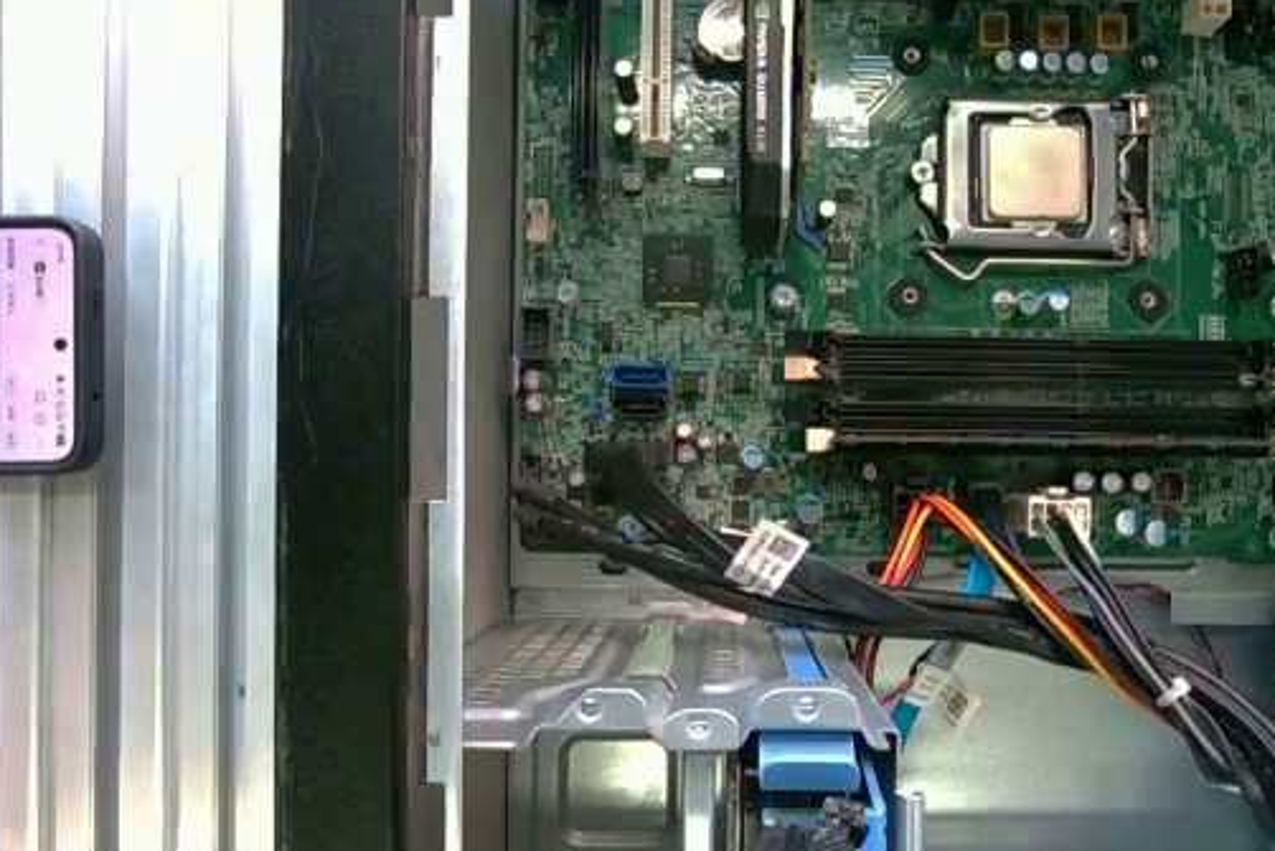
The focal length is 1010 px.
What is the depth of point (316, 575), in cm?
15.1
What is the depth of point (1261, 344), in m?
0.304
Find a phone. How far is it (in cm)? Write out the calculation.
Location: (19, 295)
Endpoints: (17, 219), (17, 471)
Size in pixels = 471 - 219 = 252 px
Actual size ≈ 7.8 cm
Depth = focal length * actual size / size in pixels = 1010 * 7.8 / 252 = 31.3 cm
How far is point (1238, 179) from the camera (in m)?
0.316
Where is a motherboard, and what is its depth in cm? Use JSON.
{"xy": [915, 156], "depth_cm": 31.3}
